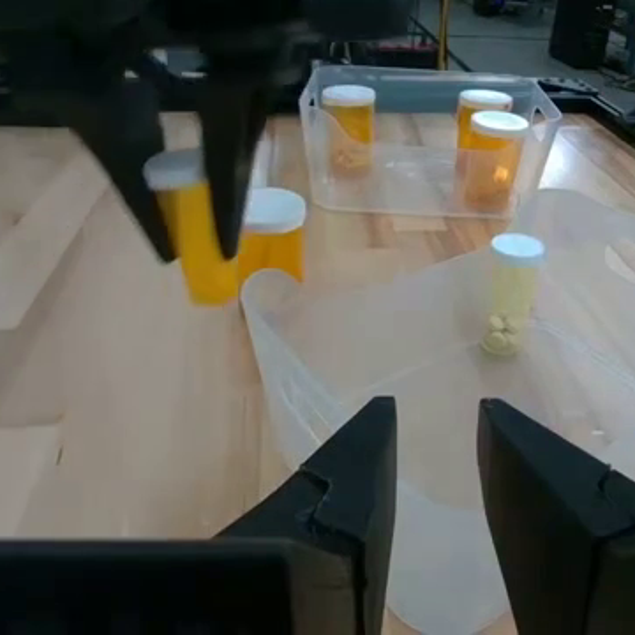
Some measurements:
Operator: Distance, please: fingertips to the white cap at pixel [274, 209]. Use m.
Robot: 0.230 meters.
